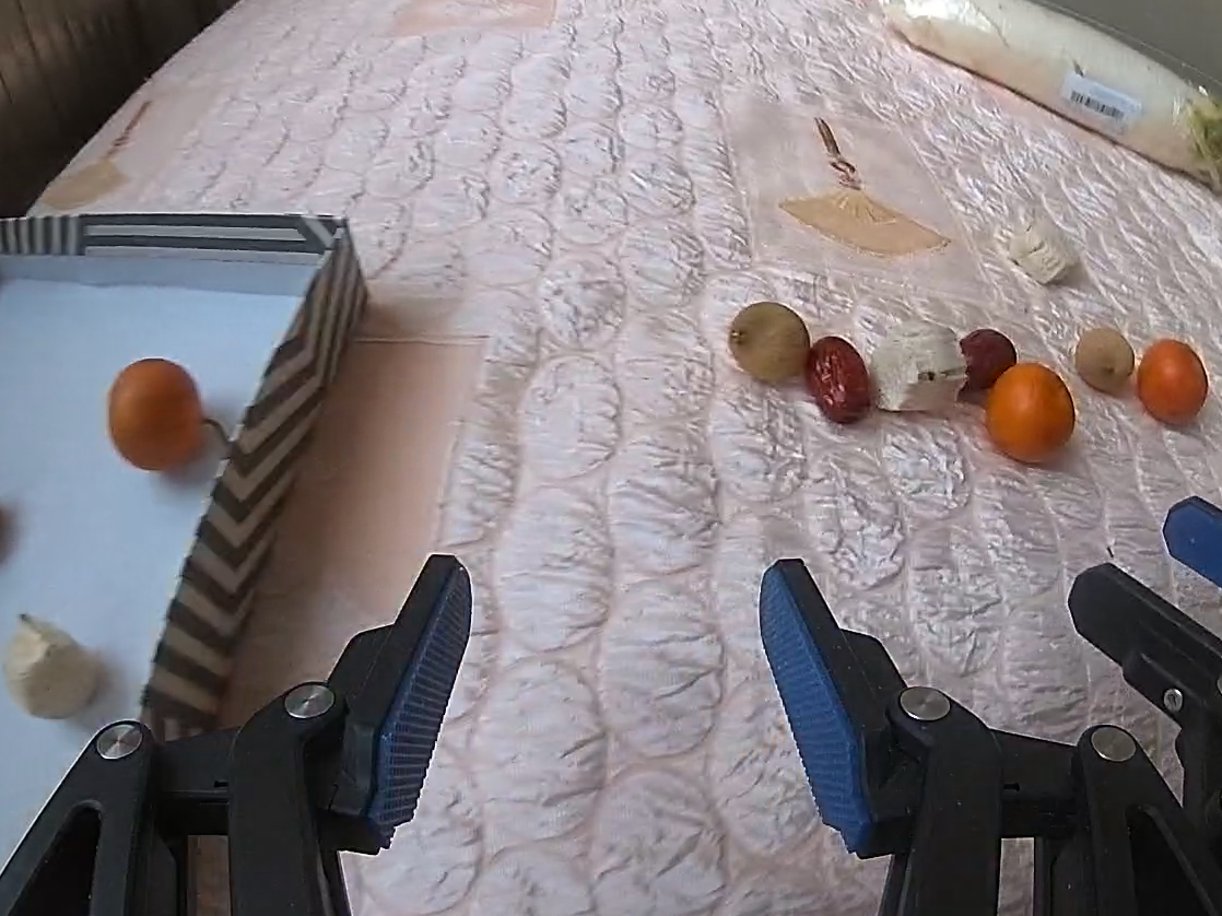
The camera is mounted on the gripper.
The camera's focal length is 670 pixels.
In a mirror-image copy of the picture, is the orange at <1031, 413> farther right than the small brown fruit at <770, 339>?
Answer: No
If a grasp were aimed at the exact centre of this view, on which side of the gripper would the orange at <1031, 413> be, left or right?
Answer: Right
